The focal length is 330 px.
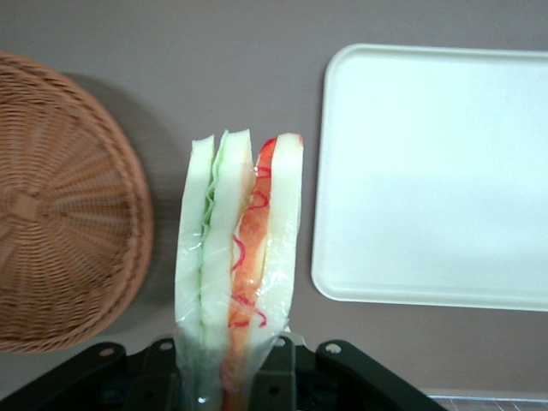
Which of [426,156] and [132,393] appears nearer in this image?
[132,393]

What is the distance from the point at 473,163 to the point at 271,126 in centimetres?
21.8

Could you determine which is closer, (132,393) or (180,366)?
(132,393)

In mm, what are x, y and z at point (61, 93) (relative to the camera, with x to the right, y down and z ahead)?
(-188, -101, 287)

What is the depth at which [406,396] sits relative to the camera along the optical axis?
0.089 metres

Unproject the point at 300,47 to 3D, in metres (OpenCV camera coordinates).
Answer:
(0.024, -0.164, 0.333)

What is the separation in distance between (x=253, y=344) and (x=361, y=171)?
0.908 feet

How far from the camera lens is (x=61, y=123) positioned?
0.337m

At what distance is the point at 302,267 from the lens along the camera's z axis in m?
0.378

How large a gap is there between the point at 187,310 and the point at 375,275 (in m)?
0.299

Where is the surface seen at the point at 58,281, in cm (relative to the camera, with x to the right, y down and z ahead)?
(-24.6, 8.1, 37.3)

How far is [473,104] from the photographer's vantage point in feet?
1.108

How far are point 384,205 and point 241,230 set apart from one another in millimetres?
269

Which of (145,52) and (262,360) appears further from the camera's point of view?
(145,52)

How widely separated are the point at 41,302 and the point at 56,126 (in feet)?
0.660

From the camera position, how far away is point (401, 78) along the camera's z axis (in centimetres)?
33.5

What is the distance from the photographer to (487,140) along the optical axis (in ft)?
1.130

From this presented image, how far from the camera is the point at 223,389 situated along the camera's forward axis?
10.7 cm

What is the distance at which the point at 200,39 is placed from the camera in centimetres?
33.4

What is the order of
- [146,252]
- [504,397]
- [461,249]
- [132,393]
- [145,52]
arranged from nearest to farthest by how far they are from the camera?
1. [132,393]
2. [146,252]
3. [145,52]
4. [461,249]
5. [504,397]

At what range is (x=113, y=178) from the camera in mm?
347

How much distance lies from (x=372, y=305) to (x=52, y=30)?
17.69 inches

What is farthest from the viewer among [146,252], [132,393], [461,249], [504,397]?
[504,397]
